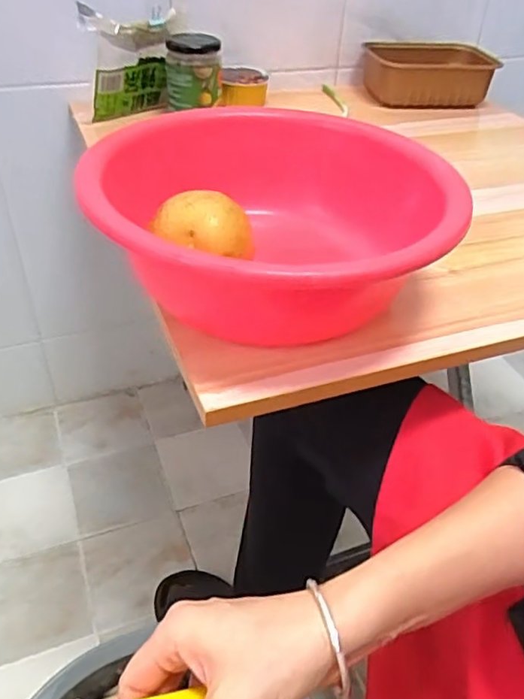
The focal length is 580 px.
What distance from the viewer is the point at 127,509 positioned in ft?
3.149

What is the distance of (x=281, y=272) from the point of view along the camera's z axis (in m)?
0.327

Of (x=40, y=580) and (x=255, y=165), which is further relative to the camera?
(x=40, y=580)

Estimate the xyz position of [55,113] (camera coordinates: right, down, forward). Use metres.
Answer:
(-0.281, -0.321, 0.802)

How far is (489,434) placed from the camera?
476mm

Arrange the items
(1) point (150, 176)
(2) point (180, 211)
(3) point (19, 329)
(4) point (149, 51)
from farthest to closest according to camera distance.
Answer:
(3) point (19, 329)
(4) point (149, 51)
(1) point (150, 176)
(2) point (180, 211)

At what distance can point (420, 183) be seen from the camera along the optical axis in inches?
18.89

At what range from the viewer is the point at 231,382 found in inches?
15.23

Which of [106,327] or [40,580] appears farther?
[106,327]

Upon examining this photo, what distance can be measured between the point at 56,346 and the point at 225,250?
74.4 centimetres

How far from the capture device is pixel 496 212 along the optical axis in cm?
61.6

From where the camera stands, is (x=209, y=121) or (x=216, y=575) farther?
(x=216, y=575)

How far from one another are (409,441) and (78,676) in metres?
0.340

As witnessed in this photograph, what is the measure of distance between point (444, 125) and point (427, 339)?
0.505 meters

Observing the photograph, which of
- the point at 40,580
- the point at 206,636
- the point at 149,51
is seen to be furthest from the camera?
the point at 40,580

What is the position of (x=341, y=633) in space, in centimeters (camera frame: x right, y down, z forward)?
(3.6, 12.8, 26.0)

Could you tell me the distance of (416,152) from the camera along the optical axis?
0.485 metres

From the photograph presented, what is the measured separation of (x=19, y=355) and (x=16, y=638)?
474 millimetres

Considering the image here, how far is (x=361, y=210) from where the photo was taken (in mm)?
521

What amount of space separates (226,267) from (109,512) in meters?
0.735

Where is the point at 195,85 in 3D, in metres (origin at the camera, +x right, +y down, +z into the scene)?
(-0.082, -0.322, 0.721)

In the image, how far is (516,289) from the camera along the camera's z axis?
50.0 centimetres

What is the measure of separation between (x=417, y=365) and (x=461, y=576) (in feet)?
0.537
